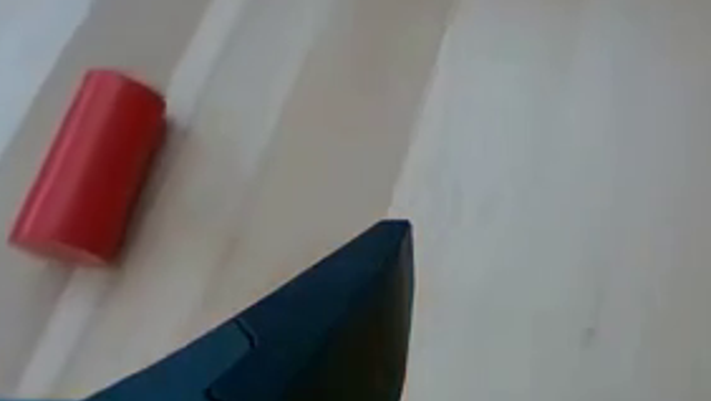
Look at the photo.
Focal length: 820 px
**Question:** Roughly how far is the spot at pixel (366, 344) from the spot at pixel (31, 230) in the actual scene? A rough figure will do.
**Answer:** ~20 cm

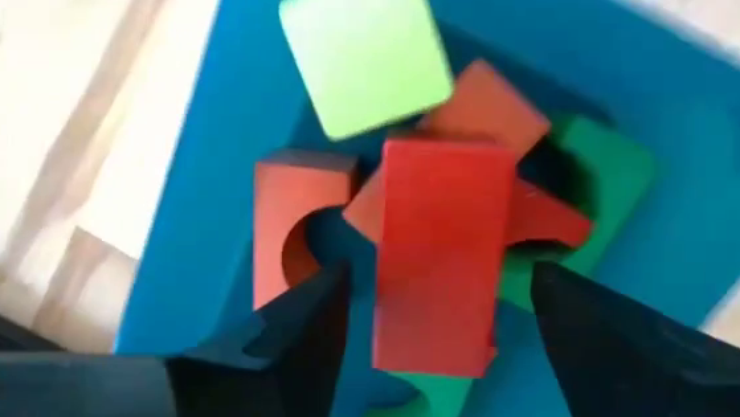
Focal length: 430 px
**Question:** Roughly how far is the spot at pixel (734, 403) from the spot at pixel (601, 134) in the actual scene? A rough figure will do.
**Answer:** ~8 cm

